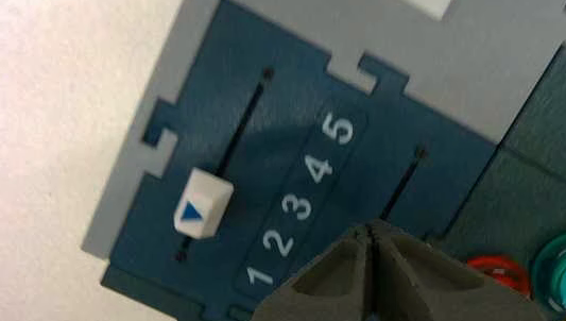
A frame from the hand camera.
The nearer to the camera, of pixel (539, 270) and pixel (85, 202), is pixel (539, 270).
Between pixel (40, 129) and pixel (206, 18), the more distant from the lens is pixel (40, 129).
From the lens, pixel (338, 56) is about 14.4 centimeters away.
